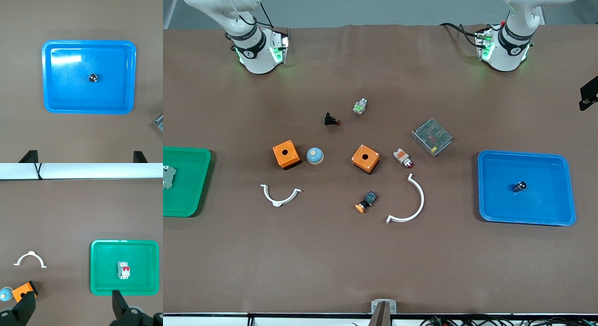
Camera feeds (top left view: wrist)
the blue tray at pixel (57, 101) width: 334 millimeters
